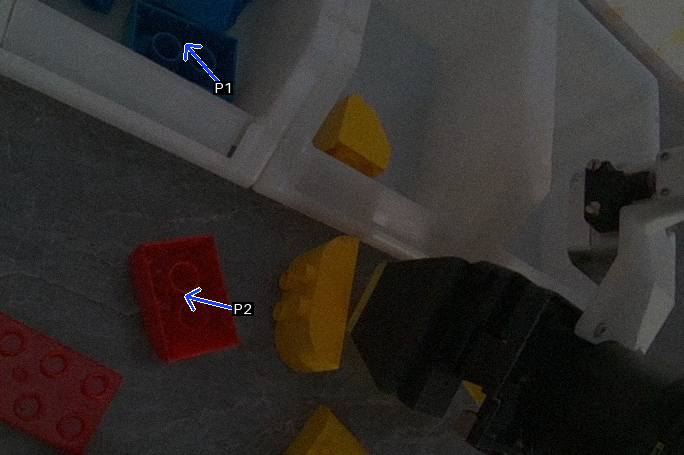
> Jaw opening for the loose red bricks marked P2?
approx. 3.5 cm
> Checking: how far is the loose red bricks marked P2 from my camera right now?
approx. 22.5 cm
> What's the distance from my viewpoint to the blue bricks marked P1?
approx. 24.8 cm
